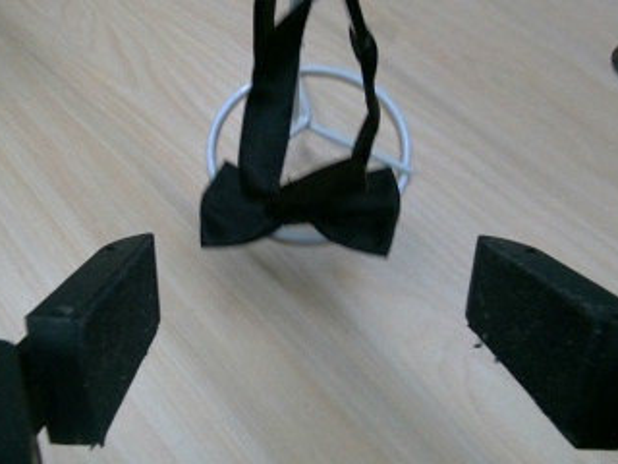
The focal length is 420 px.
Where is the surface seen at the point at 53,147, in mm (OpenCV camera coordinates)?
(-181, -60, 281)

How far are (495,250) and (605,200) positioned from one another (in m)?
0.24

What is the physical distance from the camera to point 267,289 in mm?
250

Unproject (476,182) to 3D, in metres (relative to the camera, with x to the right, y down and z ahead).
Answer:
(0.108, -0.032, 0.282)

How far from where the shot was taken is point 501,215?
0.27 metres

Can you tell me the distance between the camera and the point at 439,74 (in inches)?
12.39

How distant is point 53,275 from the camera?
0.25 metres

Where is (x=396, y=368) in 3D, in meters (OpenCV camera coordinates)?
(0.048, 0.076, 0.237)

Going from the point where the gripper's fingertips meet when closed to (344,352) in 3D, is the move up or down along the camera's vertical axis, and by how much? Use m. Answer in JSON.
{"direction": "down", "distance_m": 0.059}

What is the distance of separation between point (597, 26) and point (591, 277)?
8.07 inches

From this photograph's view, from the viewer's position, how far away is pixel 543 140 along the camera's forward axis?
0.30 m

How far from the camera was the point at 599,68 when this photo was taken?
1.052 feet

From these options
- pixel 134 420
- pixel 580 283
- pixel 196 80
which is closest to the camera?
pixel 580 283

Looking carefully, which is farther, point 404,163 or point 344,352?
point 404,163

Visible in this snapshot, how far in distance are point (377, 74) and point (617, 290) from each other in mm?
205

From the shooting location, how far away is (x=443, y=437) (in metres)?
0.23

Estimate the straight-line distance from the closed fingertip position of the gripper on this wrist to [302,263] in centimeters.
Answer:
14.5

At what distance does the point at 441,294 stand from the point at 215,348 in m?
0.14

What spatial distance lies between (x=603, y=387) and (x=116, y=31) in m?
0.37

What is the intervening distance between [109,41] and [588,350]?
36.3 centimetres

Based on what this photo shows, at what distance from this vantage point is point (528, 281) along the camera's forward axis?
8.2 centimetres

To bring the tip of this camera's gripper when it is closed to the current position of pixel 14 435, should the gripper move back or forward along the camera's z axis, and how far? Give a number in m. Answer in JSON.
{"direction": "back", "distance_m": 0.066}

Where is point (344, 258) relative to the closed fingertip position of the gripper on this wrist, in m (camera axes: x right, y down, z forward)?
(0.022, 0.007, 0.146)

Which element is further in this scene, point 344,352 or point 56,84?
point 56,84

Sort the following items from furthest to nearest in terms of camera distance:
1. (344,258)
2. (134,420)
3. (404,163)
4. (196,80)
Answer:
(196,80)
(404,163)
(344,258)
(134,420)

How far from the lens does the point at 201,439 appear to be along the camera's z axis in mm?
218

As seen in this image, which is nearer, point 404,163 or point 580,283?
point 580,283
